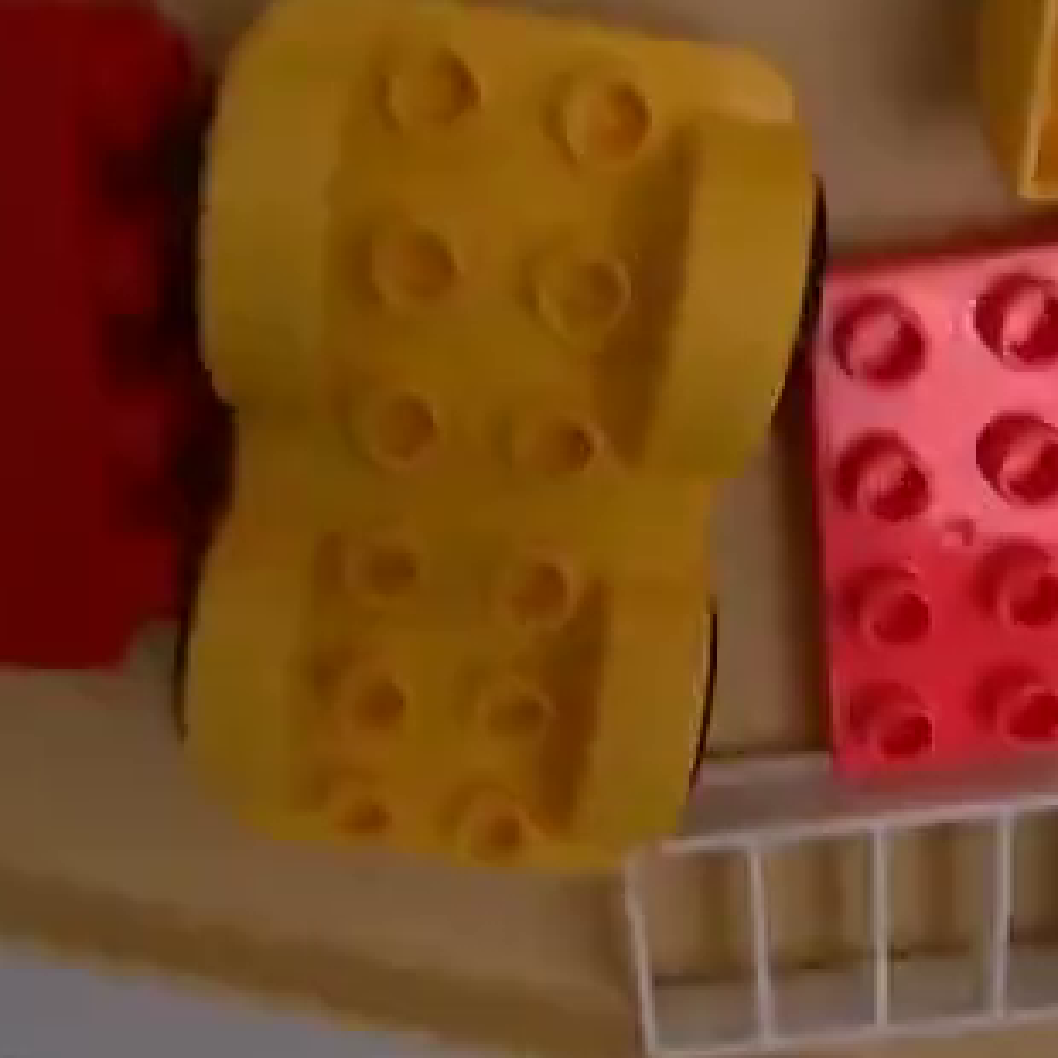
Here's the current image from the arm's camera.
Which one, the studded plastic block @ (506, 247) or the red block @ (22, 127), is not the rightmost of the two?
the red block
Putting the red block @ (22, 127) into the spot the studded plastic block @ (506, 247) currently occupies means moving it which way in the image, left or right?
right
